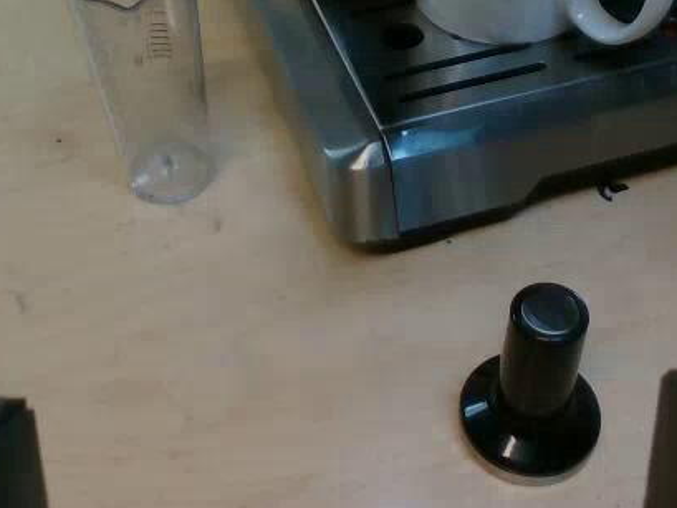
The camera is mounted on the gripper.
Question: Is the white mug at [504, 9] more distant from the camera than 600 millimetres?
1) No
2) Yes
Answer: 1

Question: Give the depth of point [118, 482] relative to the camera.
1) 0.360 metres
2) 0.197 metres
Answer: 1

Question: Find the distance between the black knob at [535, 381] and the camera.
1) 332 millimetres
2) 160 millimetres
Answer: 1

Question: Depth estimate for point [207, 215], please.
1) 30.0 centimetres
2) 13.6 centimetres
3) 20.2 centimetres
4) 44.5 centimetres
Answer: 4

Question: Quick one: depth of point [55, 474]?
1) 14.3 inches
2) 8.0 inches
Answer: 1

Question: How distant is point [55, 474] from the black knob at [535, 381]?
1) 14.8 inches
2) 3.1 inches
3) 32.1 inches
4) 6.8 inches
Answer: 4

